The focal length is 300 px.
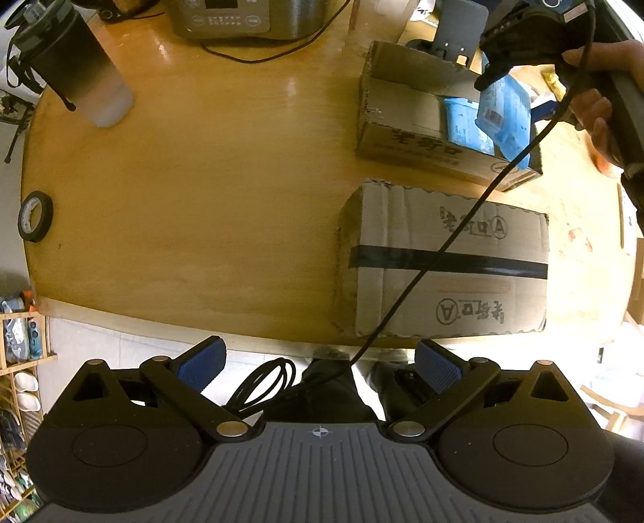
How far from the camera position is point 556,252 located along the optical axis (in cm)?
34.9

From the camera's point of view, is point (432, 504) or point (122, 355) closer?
point (432, 504)

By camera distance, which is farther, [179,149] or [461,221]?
[179,149]

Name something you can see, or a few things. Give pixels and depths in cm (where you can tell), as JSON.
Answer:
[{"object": "sealed cardboard box", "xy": [443, 262], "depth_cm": 23.6}, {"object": "tape roll", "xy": [35, 216]}, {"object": "shaker bottle", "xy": [77, 68]}, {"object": "held packet", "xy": [505, 109]}]

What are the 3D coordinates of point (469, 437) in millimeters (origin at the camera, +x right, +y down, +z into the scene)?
(33, 36, 53)

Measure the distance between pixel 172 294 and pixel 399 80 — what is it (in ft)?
1.228

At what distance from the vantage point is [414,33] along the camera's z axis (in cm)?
34.4

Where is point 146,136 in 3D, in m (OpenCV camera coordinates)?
(-0.214, -0.168, 0.292)

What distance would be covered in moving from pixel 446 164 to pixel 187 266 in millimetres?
302

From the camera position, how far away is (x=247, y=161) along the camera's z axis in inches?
11.98

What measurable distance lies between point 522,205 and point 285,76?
36.0 centimetres

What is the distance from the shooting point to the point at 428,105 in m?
0.328

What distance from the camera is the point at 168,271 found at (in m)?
0.290

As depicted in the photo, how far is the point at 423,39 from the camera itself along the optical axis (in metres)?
0.345

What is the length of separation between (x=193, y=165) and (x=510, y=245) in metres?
0.342

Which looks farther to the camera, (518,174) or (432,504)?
(518,174)

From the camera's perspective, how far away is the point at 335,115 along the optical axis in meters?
0.318

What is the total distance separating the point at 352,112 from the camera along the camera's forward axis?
32.0 centimetres
